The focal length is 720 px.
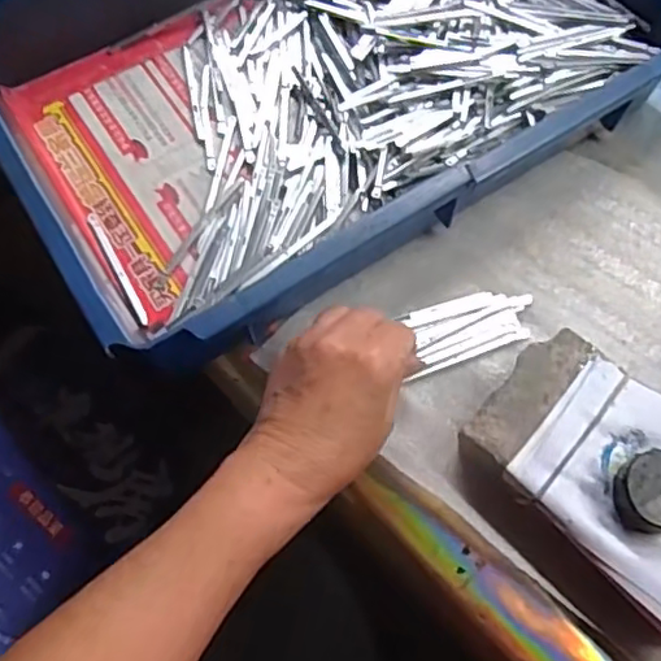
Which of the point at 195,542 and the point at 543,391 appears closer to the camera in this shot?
the point at 195,542

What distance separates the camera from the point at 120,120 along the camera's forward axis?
19.99 inches

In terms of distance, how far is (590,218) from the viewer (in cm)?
47.4

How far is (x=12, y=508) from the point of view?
0.693 metres

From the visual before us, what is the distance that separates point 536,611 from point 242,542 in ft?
0.566

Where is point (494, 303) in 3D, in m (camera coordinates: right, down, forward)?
(0.104, -0.018, 0.454)

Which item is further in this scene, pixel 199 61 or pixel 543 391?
pixel 199 61

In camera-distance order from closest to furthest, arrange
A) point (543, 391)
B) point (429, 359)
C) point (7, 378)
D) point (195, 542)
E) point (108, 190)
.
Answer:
1. point (195, 542)
2. point (543, 391)
3. point (429, 359)
4. point (108, 190)
5. point (7, 378)

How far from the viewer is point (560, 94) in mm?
470

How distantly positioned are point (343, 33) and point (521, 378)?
291 mm

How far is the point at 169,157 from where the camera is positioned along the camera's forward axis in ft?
1.627

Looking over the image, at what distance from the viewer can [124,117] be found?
0.509 meters

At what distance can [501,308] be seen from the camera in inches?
17.81

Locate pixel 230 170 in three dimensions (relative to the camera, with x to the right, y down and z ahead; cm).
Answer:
(-6.7, -10.9, 49.0)

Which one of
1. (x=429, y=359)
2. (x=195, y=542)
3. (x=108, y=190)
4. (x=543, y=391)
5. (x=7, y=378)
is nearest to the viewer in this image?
(x=195, y=542)

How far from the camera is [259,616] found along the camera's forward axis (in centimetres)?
40.8

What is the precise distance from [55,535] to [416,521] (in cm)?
39.5

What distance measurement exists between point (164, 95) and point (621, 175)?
0.325 m

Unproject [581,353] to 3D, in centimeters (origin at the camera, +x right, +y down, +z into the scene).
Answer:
(14.2, 1.3, 40.4)

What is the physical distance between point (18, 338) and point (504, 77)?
1.728 ft

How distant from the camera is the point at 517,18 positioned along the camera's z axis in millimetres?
494

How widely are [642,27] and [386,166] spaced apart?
0.208 m

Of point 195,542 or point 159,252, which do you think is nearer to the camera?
point 195,542
